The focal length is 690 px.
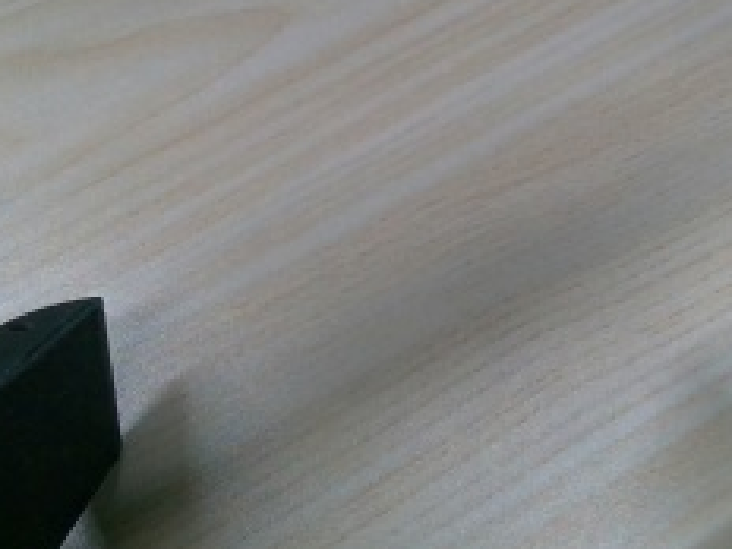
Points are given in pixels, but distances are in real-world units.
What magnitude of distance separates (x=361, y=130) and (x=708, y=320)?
8.8cm

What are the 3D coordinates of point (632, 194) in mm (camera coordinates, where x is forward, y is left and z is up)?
(155, -61, 18)

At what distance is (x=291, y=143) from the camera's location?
0.165m

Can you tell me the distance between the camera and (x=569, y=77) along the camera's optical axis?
0.173 meters

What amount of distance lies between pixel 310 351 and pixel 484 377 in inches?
1.38

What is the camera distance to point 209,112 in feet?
0.558

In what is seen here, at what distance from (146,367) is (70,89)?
0.081 metres

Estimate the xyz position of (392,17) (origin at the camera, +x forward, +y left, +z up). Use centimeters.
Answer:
(18.4, -0.7, 6.9)

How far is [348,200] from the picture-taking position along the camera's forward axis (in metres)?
0.156

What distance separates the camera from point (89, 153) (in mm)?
165

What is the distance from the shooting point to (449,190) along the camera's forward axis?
0.157 metres

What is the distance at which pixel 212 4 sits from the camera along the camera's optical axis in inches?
7.37

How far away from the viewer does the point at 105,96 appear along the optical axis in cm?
17.3

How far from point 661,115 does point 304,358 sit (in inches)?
4.22

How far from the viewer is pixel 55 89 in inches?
6.86

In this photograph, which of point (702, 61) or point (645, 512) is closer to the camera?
point (645, 512)

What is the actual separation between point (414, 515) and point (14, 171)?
0.121 metres

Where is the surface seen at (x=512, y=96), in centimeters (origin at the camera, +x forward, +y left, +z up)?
(17.0, -3.7, 4.5)

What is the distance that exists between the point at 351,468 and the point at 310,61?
0.341 ft
